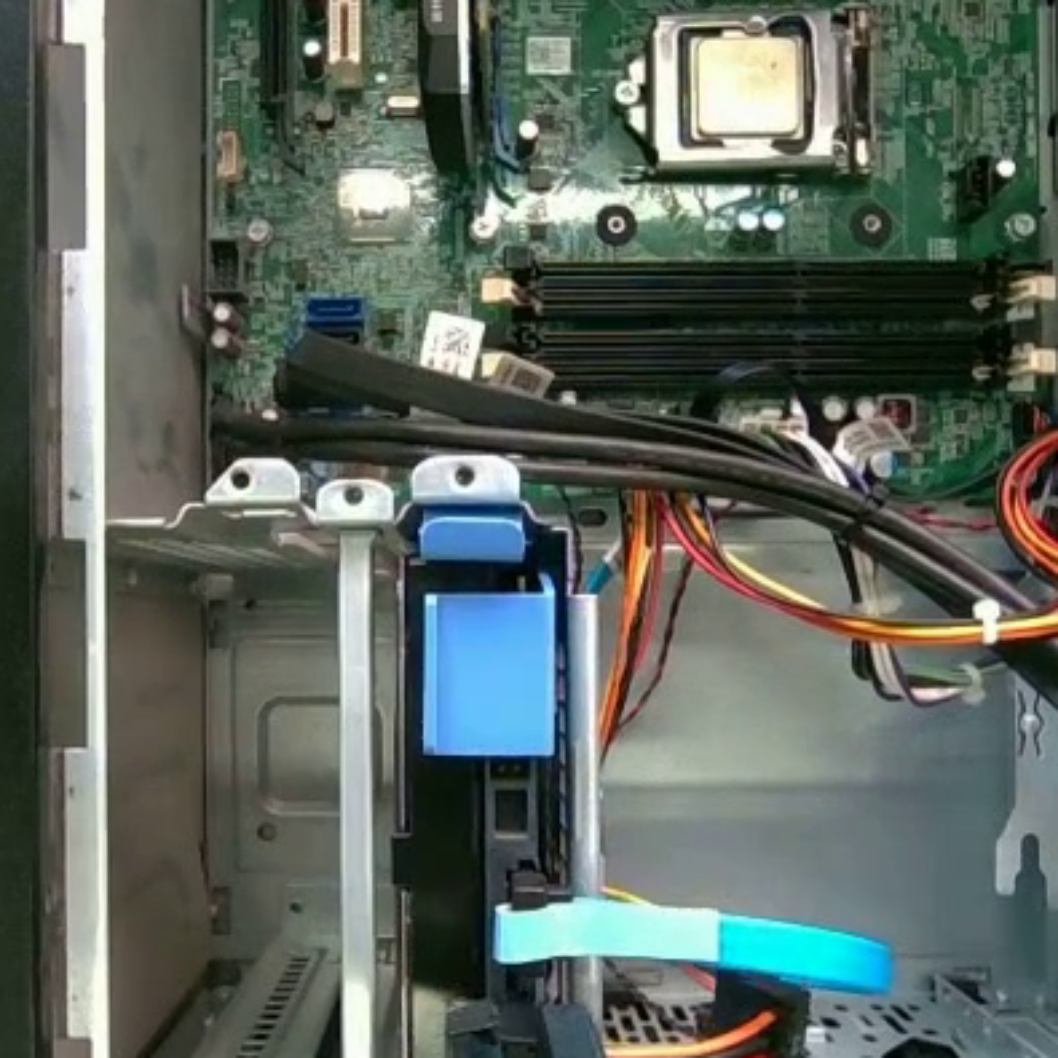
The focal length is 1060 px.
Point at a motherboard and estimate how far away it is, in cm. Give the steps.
Pixel: (735, 194)
Endpoints: (210, 234), (1037, 234)
Apparent size = 1037 - 210 = 827 px
True size: about 24.2 cm
Depth = focal length * true size / apparent size = 1060 * 24.2 / 827 = 31.0 cm
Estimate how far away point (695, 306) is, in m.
0.302
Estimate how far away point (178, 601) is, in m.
0.289
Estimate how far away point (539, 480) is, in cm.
24.0
